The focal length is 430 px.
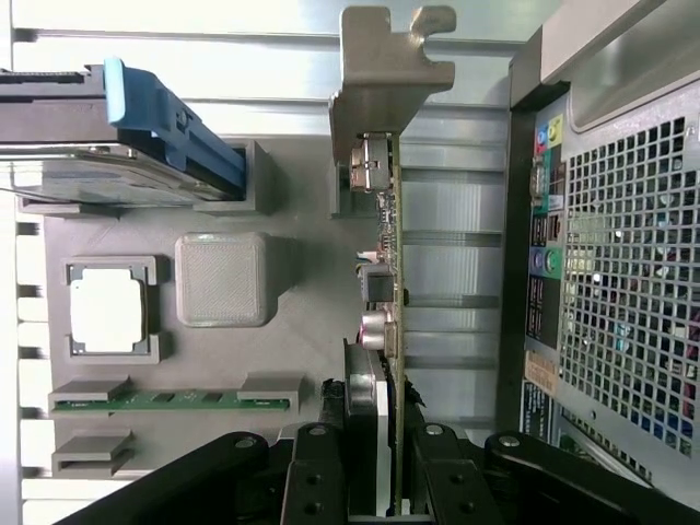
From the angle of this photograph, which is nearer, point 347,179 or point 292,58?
point 347,179

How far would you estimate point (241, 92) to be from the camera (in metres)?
0.27

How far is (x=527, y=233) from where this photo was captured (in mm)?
255

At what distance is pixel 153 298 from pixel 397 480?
202 millimetres

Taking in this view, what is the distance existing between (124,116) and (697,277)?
0.17 meters

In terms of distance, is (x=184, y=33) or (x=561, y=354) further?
(x=184, y=33)

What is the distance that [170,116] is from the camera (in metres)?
0.13

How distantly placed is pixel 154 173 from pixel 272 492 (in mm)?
113

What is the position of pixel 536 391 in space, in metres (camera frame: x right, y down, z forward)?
(0.114, 0.075, 0.260)

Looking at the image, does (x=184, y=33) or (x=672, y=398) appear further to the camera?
(x=184, y=33)

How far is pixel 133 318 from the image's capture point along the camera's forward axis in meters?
0.25

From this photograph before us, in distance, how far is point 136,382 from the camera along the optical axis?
27.0cm

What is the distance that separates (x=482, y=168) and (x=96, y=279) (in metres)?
0.24

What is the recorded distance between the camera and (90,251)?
0.866 ft

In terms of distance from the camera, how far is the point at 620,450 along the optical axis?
0.17m

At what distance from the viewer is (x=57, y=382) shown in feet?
0.88

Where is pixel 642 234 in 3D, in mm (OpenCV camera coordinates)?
(109, -12, 159)
